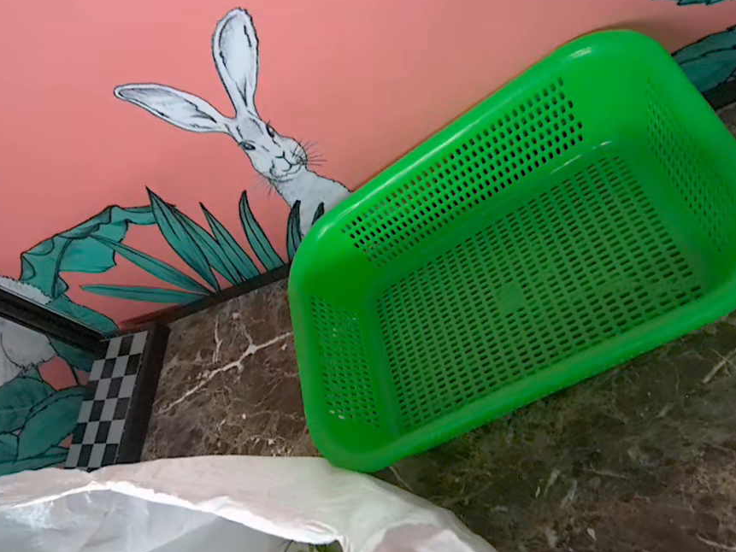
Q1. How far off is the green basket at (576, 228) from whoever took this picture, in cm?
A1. ~53.6 centimetres

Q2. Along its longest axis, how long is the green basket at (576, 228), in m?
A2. ~0.378 metres

